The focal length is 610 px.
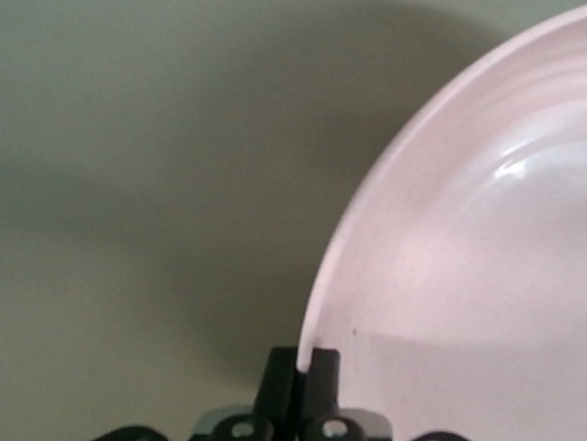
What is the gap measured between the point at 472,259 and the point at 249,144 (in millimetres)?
130

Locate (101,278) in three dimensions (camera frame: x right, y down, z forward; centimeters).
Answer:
(-9.4, 2.8, 30.8)

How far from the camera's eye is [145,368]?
32.2 cm

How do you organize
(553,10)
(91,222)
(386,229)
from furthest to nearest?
(91,222)
(553,10)
(386,229)

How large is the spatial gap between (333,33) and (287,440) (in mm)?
185

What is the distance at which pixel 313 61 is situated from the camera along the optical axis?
0.271 metres

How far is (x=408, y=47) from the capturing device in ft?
0.876

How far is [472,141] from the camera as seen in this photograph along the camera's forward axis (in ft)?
0.579

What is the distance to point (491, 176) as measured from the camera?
185 mm

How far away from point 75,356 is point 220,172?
0.124m

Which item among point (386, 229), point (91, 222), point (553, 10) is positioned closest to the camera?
point (386, 229)

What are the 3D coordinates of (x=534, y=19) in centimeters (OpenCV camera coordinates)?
(11.0, -9.1, 26.1)

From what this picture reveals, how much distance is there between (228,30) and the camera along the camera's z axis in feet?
0.880

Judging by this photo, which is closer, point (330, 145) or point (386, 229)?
point (386, 229)

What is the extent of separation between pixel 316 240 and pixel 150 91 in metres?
0.105

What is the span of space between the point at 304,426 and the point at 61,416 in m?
0.247

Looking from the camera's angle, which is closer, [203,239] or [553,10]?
[553,10]

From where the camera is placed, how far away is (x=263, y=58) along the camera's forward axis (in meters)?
0.271

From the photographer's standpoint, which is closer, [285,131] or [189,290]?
[285,131]

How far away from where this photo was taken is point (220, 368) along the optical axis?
321 millimetres

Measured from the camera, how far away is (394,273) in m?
0.185

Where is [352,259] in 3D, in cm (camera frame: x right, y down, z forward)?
(1.7, 1.1, 17.7)
